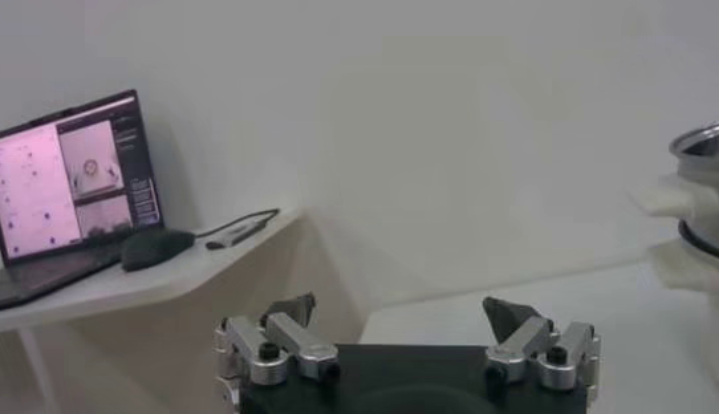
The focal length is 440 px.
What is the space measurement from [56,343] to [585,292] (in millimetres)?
1038

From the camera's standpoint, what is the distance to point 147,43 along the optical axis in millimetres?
778

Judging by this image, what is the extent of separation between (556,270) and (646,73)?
32.1cm

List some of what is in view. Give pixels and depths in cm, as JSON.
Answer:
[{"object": "laptop", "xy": [57, 190], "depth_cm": 80.3}, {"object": "side table", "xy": [158, 276], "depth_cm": 48.7}]

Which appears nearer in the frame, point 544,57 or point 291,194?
point 544,57

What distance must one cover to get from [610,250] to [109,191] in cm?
83.6

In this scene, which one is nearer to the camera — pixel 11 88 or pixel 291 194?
pixel 291 194

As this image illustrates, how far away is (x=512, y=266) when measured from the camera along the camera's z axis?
70.1 cm

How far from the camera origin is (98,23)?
2.600ft

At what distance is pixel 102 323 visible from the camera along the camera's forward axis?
0.919 metres

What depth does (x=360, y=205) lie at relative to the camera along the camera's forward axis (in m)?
0.744

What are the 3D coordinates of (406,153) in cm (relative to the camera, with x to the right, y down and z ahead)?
(7.8, -8.7, 70.7)

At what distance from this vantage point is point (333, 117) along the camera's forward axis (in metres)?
0.724

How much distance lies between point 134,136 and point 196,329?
383 millimetres

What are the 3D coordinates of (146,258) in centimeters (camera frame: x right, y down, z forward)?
(-26.0, 6.2, 55.1)

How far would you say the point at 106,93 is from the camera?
2.682 feet

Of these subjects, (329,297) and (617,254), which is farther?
(329,297)

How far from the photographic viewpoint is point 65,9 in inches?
31.63
